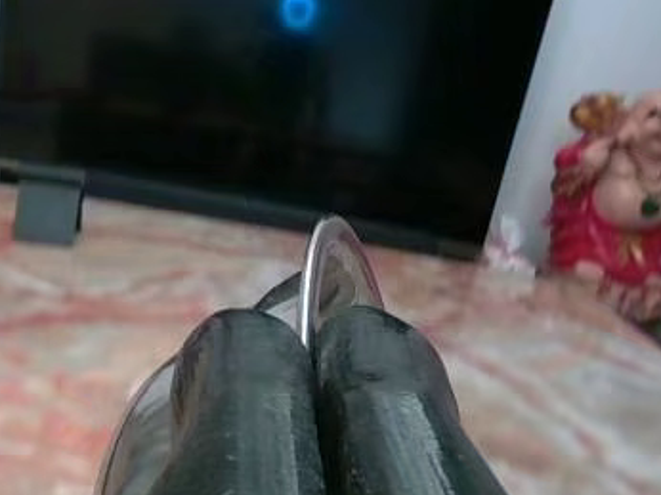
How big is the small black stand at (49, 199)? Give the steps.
Actual size ≈ 7.7 cm
Endpoints: (45, 243), (52, 171)
Apparent size = √((52 − 45)² + (243 − 171)²) = 72 px
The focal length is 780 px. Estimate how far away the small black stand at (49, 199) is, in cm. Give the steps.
Distance from the camera = focal length × actual size ÷ apparent size = 780 × 7.7 ÷ 72 = 83.4 cm
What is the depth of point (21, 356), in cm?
56.3
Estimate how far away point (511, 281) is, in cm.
98.9
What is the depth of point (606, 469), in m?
0.553
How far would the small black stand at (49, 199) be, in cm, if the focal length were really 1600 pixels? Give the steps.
Distance from the camera = focal length × actual size ÷ apparent size = 1600 × 7.7 ÷ 72 = 171.1 cm
